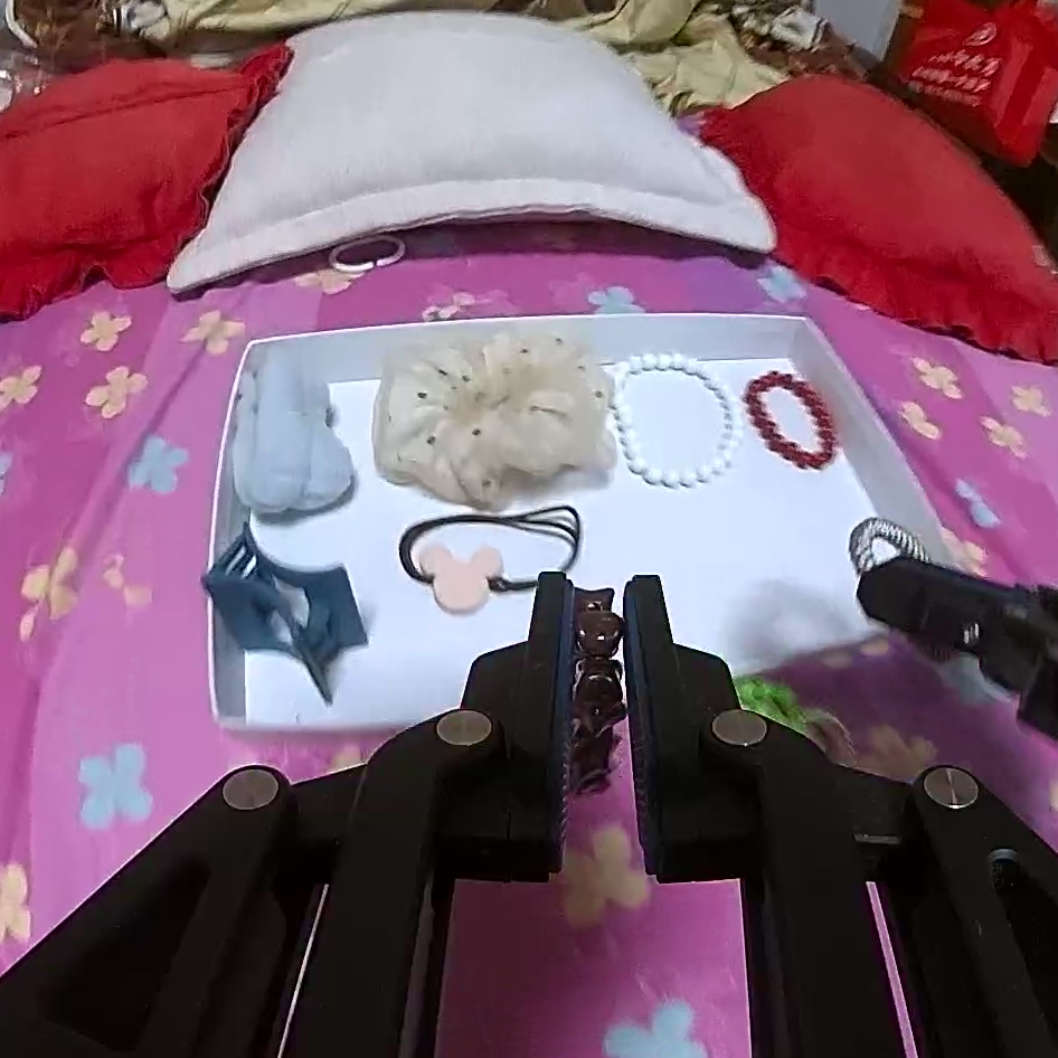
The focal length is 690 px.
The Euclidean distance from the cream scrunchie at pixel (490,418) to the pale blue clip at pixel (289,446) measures 4 in.
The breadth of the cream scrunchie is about 5 in.
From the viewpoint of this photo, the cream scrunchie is 12 in away.
